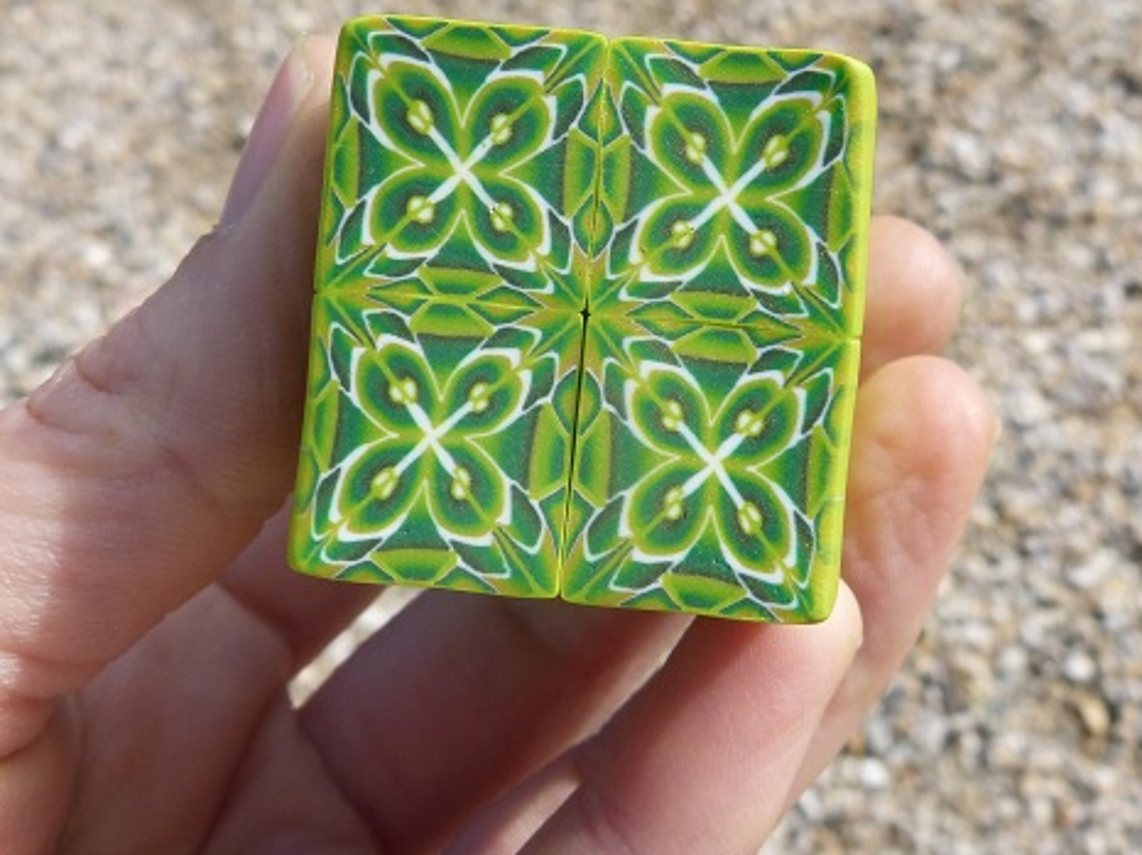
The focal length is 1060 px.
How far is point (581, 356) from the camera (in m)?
0.083
